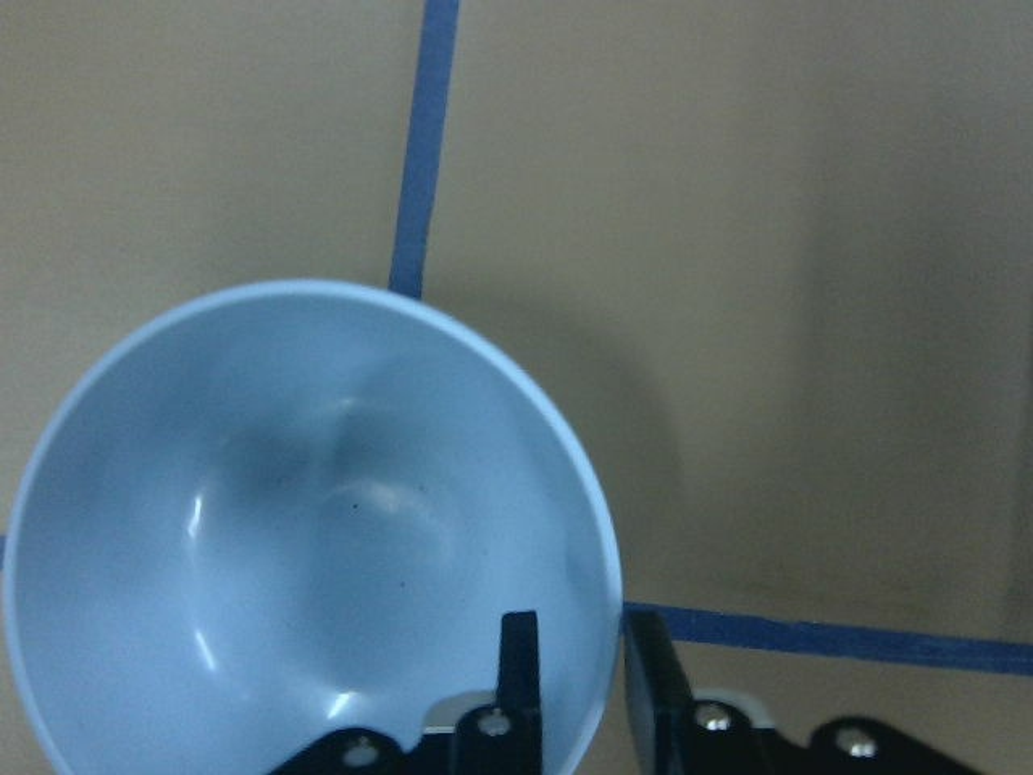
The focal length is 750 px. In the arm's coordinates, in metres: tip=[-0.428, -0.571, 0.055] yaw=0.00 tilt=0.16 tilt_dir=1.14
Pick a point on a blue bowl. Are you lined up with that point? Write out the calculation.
Blue bowl: at (307, 533)
Spot straight below the gripper: (574, 648)
Gap right in the picture ~ -0.067 m
Gap up in the picture ~ 0.022 m
Picture right, in the arm's axes = (cos(yaw), sin(yaw)) = (cos(0.00), sin(0.00)) = (1.000, 0.000)
Picture up, in the arm's axes = (-sin(yaw), cos(yaw)) = (0.000, 1.000)
Move = gap right * picture right + gap up * picture up = -0.067 * (1.000, 0.000) + 0.022 * (0.000, 1.000) = (-0.067, 0.022) m
New position = tip + move = (-0.428, -0.571) + (-0.067, 0.022) = (-0.495, -0.549) m
Length of the move = sqrt((-0.067)**2 + 0.022**2) = 0.071 m
Lined up (within 0.02 m)? 0.071 >= 0.02, so no
